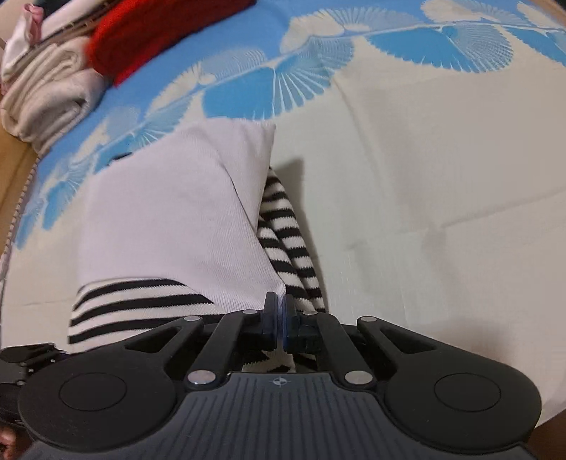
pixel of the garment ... (169, 227)
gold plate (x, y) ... no gold plate in this image
